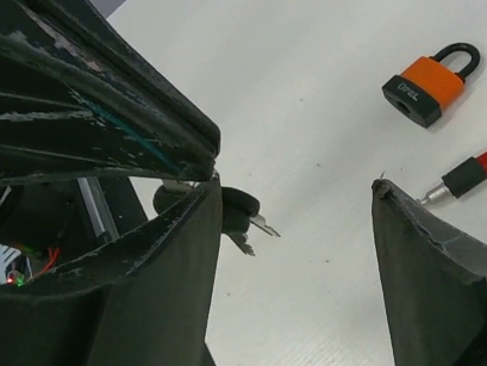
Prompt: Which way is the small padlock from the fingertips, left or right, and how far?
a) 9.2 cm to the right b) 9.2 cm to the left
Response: a

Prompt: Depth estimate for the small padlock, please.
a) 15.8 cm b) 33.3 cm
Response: b

